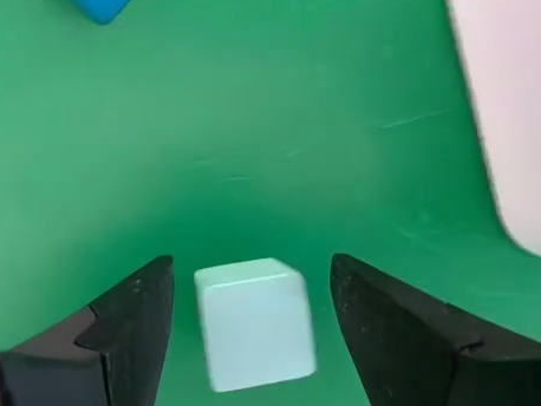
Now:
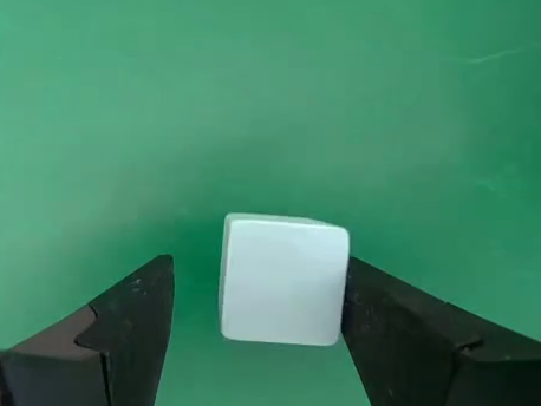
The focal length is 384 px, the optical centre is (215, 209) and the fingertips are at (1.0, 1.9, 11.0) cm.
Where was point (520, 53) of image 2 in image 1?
[426, 120]
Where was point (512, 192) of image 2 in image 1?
[427, 240]
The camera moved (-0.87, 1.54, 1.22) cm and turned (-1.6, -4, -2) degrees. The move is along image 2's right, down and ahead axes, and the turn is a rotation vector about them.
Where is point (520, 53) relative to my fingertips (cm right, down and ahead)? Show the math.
In image 1: (426, 120)
Lens distortion: small
Without the rotation = (426, 120) rotated by (1.6, 4, 2) degrees = (467, 113)
Parallax in y = 113 - 53 = 60 px
Pixels from centre = 113 - 209 = -96 px
Depth = (focal length × move down - pixels from centre × move ahead) / parallax = (384 × 1.54 - (-96) × 1.22) / 60 = (591.36 - (-117.12)) / 60 = 708.48 / 60 = 11.8 cm
Right of the camera ≈ 9.5 cm
Down from the camera ≈ -4.9 cm
From the fingertips = (right, down, depth) - fingertips = (9.5, -4.9, 11.8) - (1.0, 1.9, 11.0) = (8.5, -6.8, 0.8) cm
Between the fingers? no
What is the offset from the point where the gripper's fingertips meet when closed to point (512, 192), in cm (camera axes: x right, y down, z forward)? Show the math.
In image 1: (427, 240)
Lens distortion: small
Without the rotation = (427, 240) rotated by (1.6, 4, 2) degrees = (462, 238)
Parallax in x = 462 - 512 = -50 px
Pixels from centre = 462 - 215 = 247 px
Depth = (focal length × move right - pixels from centre × move ahead) / parallax = (384 × (-0.87) - 247 × 1.22) / (-50) = (-334.08 - 301.34) / (-50) = -635.42 / (-50) = 12.7 cm
Right of the camera = (x - centre x) × depth / focal length = (512 - 215) × 12.7 / 384 = 9.8 cm
Down from the camera = (y - centre y) × depth / focal length = (192 - 209) × 12.7 / 384 = -0.6 cm
From the fingertips = (right, down, depth) - fingertips = (9.8, -0.6, 12.7) - (1.0, 1.9, 11.0) = (8.8, -2.5, 1.7) cm
Between the fingers? no
